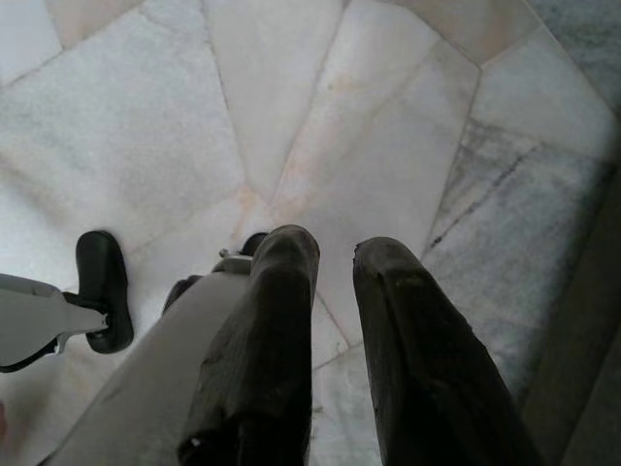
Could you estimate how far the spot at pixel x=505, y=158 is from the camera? 64.0 centimetres
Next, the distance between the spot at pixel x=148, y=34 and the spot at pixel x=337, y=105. 31.5 centimetres
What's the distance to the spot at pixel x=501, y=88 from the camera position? 63.1 centimetres
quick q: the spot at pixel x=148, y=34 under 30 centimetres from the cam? no
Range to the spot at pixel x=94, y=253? 61.2 centimetres
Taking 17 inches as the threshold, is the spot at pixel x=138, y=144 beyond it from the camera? yes
